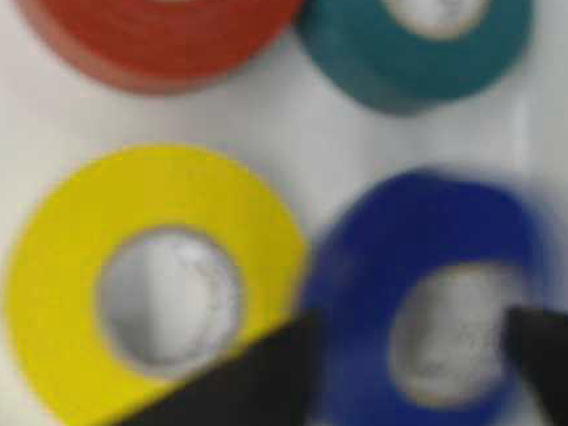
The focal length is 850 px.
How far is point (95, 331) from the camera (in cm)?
19.6
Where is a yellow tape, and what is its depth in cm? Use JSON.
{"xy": [145, 188], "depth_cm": 20.1}
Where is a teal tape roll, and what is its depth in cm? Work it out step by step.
Pixel: (410, 40)
Edges: (304, 42), (525, 42)
Span in pixels = 525 − 304 = 221 px
Actual span ≈ 6.4 cm
Depth = focal length × actual span / span in pixels = 850 × 6.4 / 221 = 24.6 cm
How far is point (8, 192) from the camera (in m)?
0.208
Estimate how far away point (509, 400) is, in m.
0.194
